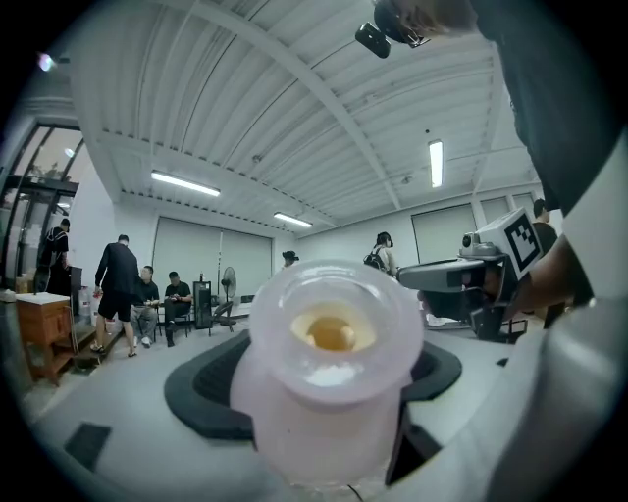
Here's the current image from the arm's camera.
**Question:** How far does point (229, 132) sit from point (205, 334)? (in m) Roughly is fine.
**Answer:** 3.34 metres

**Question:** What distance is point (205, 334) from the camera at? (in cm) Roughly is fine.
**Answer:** 222 centimetres

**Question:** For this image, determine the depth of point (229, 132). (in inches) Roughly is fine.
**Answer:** 56 inches

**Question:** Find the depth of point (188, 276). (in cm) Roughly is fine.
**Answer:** 295 centimetres

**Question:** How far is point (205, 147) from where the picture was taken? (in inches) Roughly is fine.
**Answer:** 60 inches

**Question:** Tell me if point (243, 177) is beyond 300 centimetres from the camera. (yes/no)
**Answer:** No

